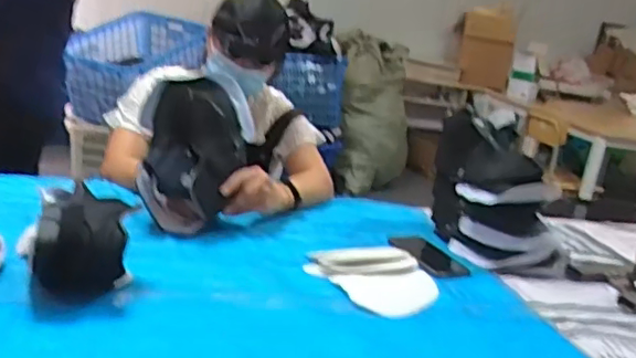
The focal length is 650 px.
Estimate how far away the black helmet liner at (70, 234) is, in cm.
83.2
